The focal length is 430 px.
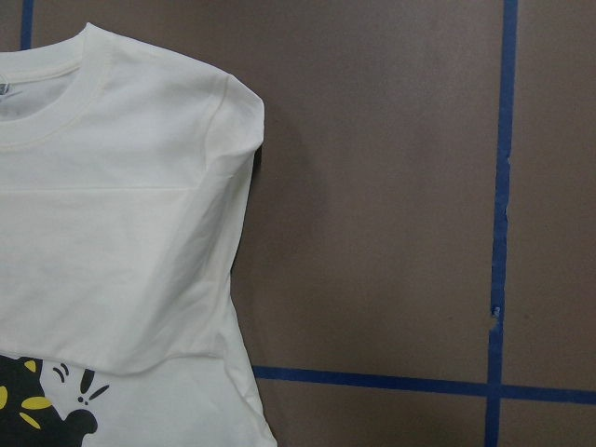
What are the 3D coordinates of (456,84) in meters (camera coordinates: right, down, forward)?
(0.121, -0.106, 0.331)

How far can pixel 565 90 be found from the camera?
32.1 cm

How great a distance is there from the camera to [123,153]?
0.363m

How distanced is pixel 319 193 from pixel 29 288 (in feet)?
0.855

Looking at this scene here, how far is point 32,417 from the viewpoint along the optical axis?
0.365m

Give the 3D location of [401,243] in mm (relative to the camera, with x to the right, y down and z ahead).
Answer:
(79, 17, 334)

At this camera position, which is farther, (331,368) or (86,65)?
(86,65)

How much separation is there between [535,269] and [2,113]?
0.459 metres

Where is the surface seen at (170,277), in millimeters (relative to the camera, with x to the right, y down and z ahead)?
(-104, 45, 349)

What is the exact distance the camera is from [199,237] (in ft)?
1.092

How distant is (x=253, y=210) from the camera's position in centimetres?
35.0

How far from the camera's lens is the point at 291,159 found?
346 mm

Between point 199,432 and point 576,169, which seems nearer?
point 576,169

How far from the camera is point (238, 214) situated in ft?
1.116

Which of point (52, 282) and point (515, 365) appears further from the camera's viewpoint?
point (52, 282)

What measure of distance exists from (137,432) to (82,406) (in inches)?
2.07

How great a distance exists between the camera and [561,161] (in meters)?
0.320

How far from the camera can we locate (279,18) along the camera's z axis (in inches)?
13.74

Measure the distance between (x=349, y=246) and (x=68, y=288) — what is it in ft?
0.782

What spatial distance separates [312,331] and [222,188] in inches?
5.19

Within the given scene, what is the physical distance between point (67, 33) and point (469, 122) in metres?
0.344
